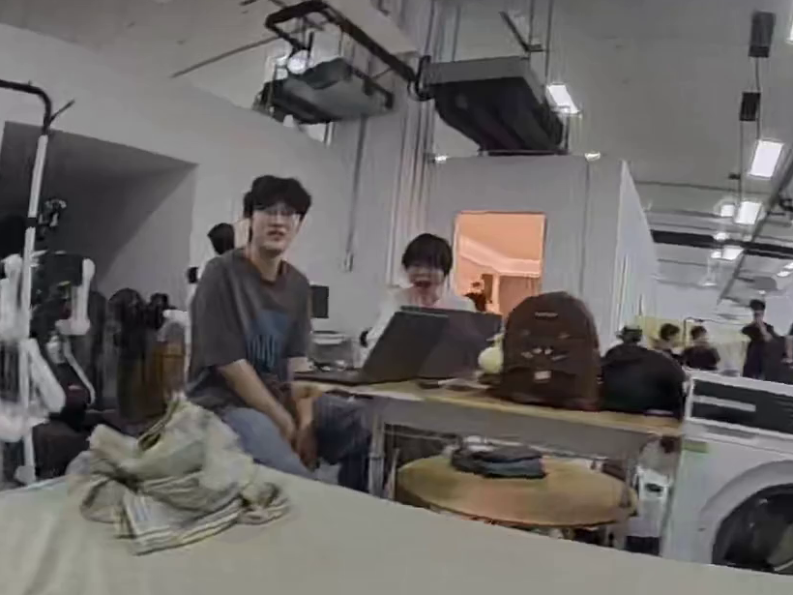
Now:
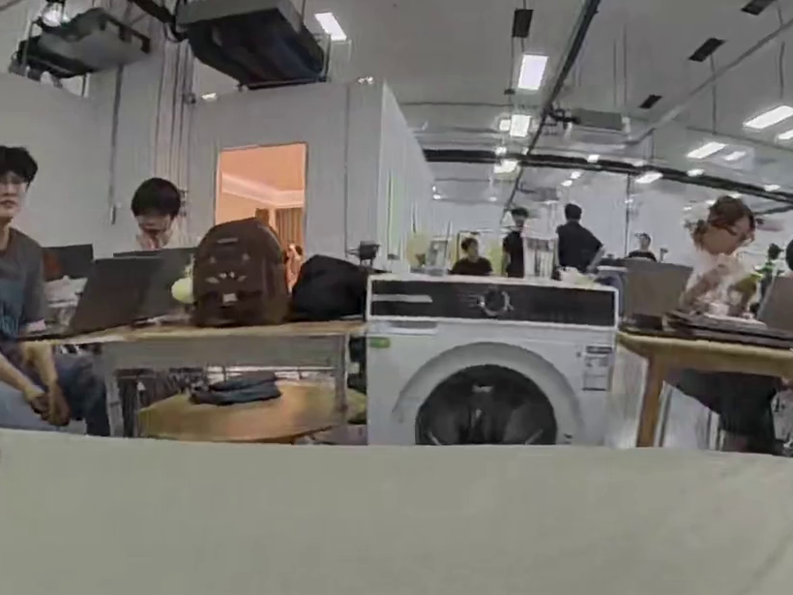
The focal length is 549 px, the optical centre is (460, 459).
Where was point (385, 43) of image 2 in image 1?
[616, 118]
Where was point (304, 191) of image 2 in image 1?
[539, 261]
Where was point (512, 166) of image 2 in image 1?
[735, 253]
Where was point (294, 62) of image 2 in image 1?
[535, 132]
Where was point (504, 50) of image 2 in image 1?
[731, 134]
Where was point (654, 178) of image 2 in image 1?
out of view
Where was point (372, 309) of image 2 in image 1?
[692, 410]
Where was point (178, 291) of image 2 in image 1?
[486, 360]
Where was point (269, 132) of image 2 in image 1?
[508, 199]
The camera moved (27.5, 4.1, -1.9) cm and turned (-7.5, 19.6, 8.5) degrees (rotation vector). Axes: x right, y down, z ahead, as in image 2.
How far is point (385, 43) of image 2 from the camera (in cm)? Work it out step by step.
Same point in image 1: (616, 118)
Lens distortion: too large to triangulate
Estimated depth ≈ 594.6 cm
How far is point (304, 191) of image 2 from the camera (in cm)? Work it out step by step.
Same point in image 1: (539, 261)
Lens distortion: too large to triangulate
Estimated depth ≈ 553.4 cm
